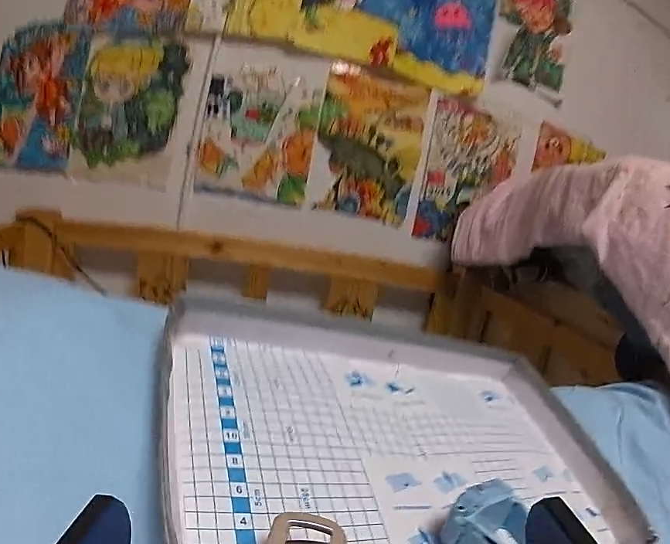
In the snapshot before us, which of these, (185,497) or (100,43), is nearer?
(185,497)

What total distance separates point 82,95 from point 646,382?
4.083ft

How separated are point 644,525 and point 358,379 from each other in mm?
274

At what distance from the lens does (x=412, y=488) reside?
28.5 centimetres

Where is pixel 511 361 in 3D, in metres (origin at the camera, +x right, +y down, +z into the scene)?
(0.186, 0.089, 0.473)

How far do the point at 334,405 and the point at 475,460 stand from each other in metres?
0.120

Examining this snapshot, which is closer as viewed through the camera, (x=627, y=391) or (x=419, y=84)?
(x=627, y=391)

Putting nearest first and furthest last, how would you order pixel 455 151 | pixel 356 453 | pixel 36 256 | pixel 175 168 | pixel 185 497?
pixel 185 497 < pixel 356 453 < pixel 36 256 < pixel 175 168 < pixel 455 151

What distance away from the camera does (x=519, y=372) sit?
1.526ft

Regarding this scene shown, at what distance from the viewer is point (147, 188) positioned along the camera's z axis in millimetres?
1047

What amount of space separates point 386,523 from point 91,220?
1.028 m

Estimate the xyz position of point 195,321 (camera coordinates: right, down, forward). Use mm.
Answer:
(-104, 35, 346)

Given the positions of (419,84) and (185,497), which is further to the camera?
(419,84)

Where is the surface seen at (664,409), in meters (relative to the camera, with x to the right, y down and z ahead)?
(0.410, 0.147, 0.467)

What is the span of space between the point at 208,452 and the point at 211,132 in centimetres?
93.5

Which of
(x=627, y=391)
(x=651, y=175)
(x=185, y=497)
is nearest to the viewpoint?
(x=185, y=497)

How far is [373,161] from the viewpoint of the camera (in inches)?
45.19

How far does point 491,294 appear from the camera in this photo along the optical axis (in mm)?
1100

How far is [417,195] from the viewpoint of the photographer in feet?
3.904

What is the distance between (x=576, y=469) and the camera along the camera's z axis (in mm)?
366

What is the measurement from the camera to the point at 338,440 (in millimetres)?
301

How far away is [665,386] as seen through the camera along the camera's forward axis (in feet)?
1.710

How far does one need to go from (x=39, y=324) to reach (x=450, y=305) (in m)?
1.054
